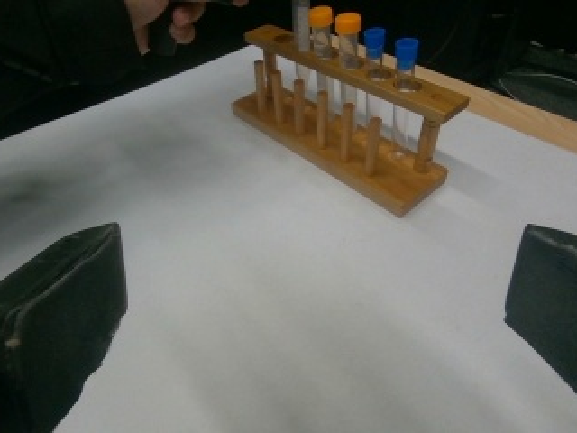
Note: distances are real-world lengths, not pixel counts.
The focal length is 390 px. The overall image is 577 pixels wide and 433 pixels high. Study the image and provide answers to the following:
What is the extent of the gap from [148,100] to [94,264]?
47.6 cm

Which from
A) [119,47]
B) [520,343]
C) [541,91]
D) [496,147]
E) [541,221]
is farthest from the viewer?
[541,91]

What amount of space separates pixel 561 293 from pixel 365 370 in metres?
0.188

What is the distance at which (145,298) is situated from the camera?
0.286 metres

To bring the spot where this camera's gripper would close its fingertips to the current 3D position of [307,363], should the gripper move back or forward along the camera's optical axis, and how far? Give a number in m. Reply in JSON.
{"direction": "forward", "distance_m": 0.136}

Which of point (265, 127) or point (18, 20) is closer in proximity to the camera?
point (18, 20)

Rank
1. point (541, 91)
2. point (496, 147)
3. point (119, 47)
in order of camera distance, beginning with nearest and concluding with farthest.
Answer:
point (119, 47), point (496, 147), point (541, 91)

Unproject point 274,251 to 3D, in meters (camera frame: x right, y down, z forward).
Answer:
(-0.011, 0.028, 0.314)

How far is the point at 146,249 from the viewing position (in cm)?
32.0

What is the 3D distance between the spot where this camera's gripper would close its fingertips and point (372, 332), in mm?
173

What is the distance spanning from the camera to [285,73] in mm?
519

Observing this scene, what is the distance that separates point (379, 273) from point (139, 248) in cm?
19.4

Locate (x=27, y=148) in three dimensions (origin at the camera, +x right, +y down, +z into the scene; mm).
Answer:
(-296, -77, 432)

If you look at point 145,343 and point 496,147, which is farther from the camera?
point 496,147

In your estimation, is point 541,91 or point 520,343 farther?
point 541,91

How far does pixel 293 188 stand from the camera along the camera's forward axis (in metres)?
0.366

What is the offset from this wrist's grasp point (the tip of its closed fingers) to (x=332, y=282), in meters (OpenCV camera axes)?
(0.027, 0.042, 0.179)

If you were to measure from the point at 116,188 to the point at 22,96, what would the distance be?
11.4 cm

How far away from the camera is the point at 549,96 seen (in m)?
1.629

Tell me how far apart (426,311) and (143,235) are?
23.2cm

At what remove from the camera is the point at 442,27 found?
4.750 feet

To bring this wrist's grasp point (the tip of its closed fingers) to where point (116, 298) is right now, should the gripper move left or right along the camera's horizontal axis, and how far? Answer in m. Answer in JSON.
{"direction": "left", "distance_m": 0.040}

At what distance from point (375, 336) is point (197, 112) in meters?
0.338

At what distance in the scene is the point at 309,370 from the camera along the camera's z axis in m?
0.245

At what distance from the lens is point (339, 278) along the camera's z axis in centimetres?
29.4

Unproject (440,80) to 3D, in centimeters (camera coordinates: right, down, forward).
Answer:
(21.0, -18.8, 54.6)

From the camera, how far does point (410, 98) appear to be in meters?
0.309
